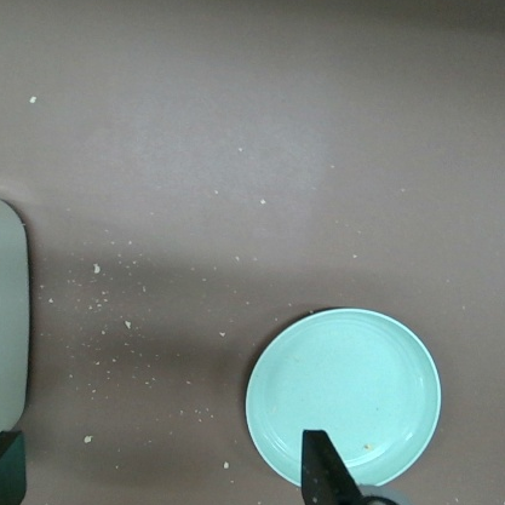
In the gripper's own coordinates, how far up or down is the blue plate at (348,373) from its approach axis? 3.2 inches down.
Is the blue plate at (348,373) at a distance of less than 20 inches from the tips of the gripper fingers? Yes.
